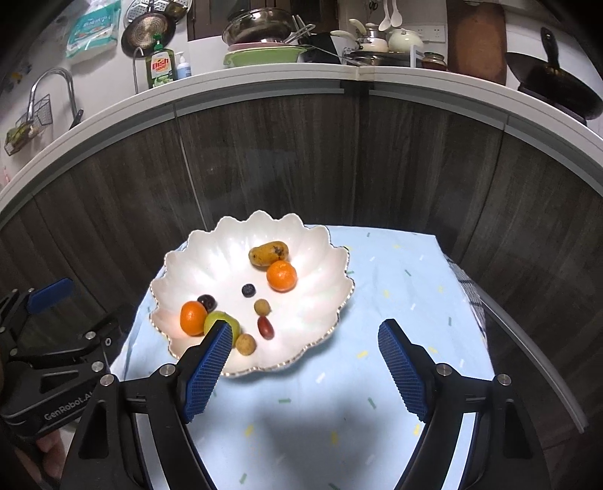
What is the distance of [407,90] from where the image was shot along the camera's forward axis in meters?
0.354

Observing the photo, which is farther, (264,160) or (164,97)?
(264,160)

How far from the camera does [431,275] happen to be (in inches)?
14.05

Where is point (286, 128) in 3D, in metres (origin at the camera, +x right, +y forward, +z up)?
(-0.041, 0.466, 0.299)

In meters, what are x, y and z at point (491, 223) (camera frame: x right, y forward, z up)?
(0.339, 0.319, 0.067)

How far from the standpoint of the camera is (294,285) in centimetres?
34.4

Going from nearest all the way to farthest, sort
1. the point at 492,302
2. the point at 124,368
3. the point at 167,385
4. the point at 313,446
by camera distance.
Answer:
the point at 167,385, the point at 313,446, the point at 124,368, the point at 492,302

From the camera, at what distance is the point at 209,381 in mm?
84

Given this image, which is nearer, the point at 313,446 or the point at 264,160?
the point at 313,446

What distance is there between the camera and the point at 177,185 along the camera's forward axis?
16.67 inches

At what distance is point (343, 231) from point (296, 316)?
216 mm

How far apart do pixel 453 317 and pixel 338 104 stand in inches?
20.76

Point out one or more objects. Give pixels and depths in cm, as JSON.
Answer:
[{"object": "red date-like fruit", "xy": [265, 327], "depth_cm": 28.8}]

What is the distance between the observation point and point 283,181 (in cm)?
55.0

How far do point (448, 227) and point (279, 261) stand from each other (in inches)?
14.04

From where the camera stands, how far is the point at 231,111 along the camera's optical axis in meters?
0.386

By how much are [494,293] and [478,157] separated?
0.266 meters

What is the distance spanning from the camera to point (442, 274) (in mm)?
352
